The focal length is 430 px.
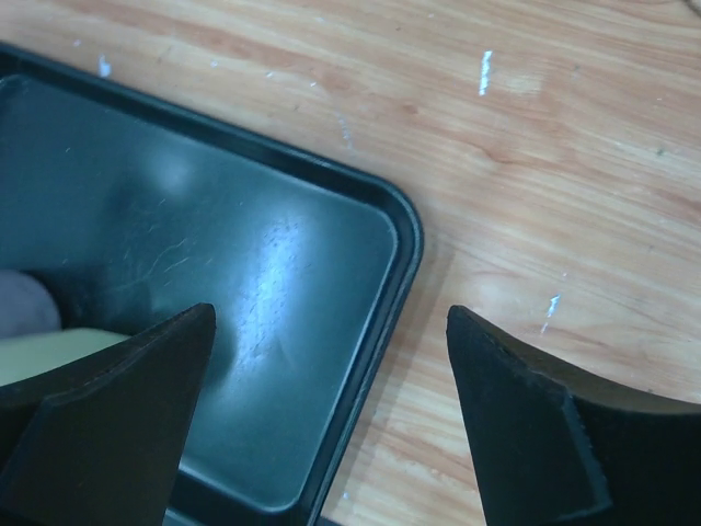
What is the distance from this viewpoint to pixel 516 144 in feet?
0.82

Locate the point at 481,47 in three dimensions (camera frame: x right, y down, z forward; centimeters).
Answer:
(8.0, -12.6, 25.1)

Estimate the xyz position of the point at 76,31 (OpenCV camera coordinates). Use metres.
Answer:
(-0.189, -0.159, 0.293)

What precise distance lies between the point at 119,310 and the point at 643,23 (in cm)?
36.8

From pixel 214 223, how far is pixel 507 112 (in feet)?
0.64

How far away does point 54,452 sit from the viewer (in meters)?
0.07

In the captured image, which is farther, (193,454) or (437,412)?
(193,454)

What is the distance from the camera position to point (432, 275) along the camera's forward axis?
0.847 ft

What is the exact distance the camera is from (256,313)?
0.28 meters

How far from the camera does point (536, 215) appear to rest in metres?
0.25

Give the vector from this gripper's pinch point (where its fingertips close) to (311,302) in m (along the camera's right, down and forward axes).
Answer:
(-0.016, 0.007, 0.121)

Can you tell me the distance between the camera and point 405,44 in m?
0.26

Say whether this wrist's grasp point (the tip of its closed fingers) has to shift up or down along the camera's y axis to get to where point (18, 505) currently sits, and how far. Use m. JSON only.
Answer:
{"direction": "down", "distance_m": 0.018}

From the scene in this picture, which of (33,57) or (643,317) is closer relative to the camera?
(643,317)

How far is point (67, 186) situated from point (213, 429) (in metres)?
0.20

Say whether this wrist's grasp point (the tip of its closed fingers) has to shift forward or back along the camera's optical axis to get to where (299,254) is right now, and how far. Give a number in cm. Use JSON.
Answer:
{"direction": "forward", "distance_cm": 12.1}

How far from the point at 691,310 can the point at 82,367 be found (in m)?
0.29

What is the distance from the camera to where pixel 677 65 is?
0.768 feet

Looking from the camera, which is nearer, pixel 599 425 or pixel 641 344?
pixel 599 425

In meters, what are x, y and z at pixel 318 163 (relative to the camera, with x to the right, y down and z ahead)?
(-0.017, -0.055, 0.244)

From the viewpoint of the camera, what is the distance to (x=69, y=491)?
7.3 centimetres

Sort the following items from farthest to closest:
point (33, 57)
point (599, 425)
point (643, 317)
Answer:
point (33, 57), point (643, 317), point (599, 425)

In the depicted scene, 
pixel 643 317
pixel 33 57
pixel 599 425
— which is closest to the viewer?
pixel 599 425

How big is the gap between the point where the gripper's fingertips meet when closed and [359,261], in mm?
117

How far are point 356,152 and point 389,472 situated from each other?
0.657 feet

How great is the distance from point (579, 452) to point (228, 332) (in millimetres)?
242

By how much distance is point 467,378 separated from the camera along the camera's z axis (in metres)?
0.13
